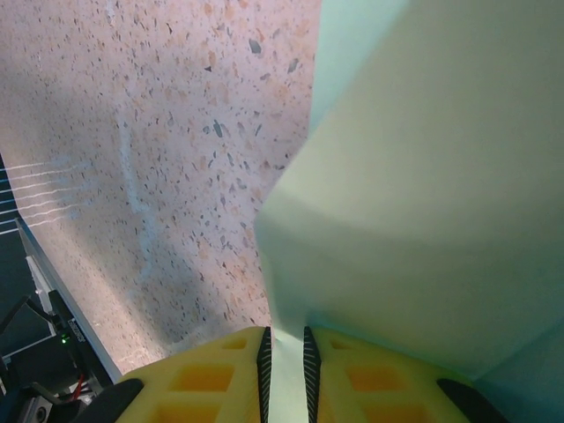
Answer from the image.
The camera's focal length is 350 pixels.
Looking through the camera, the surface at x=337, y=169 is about 0.071 m away.
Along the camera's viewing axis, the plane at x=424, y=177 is 0.059 m out.
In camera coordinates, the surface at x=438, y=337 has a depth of 0.067 m.
